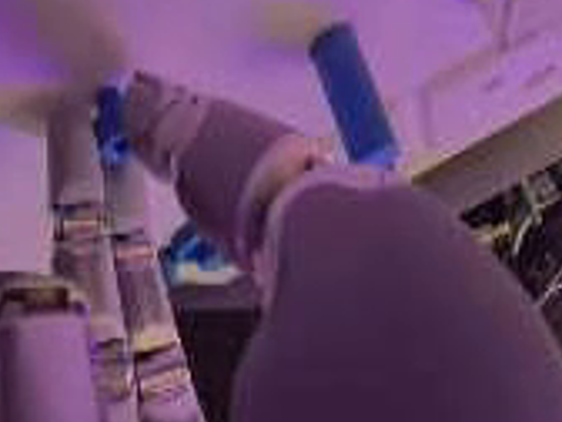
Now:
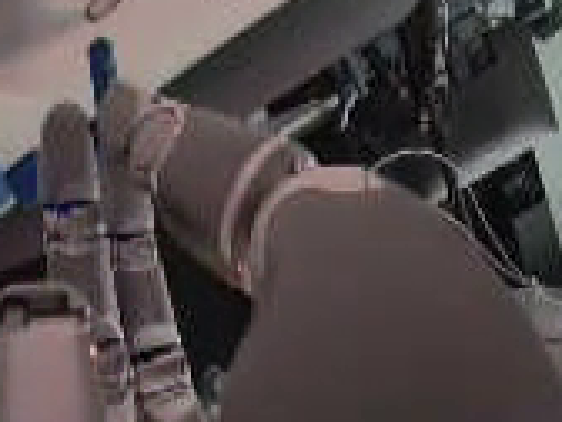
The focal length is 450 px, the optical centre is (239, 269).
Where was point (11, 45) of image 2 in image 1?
[450, 92]
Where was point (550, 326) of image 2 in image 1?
out of view
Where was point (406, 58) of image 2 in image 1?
out of view
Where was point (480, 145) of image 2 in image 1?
out of view
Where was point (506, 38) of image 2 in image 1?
out of view
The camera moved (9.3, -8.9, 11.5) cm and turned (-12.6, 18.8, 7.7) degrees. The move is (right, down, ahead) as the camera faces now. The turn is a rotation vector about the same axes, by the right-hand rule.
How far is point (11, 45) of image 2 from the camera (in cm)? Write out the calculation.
Match in image 1: (450, 92)
Lens distortion: too large to triangulate
Estimated depth: about 11.5 cm
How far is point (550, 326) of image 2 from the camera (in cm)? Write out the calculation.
Match in image 1: out of view, so can't triangulate
Estimated depth: about 42.3 cm
